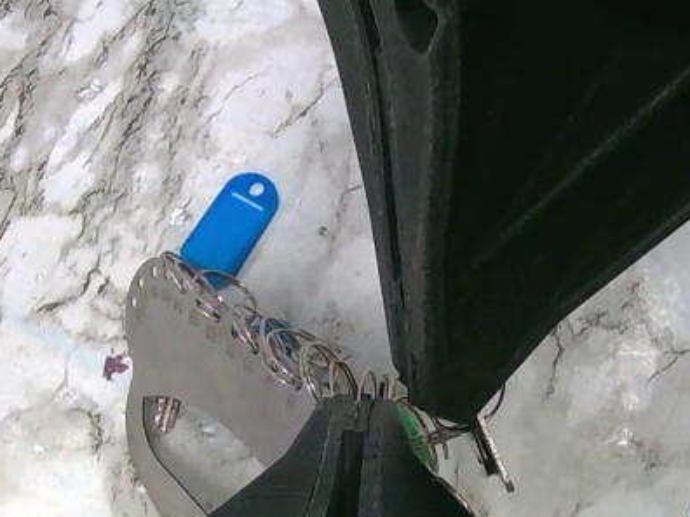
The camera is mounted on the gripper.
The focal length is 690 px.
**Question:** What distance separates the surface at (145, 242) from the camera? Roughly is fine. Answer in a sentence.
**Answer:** The image puts the surface at (145, 242) at a depth of 27cm.

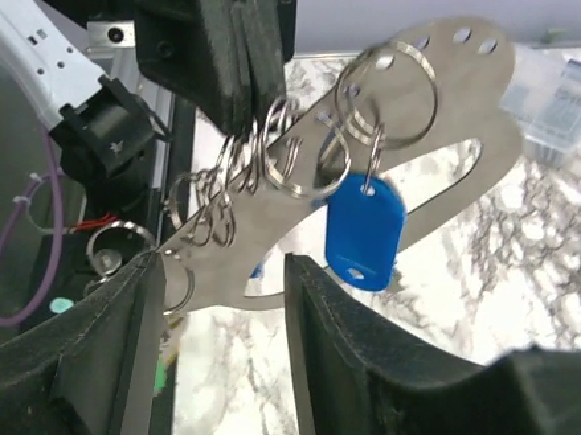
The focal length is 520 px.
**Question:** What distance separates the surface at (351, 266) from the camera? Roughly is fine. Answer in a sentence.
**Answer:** The image puts the surface at (351, 266) at a depth of 15cm.

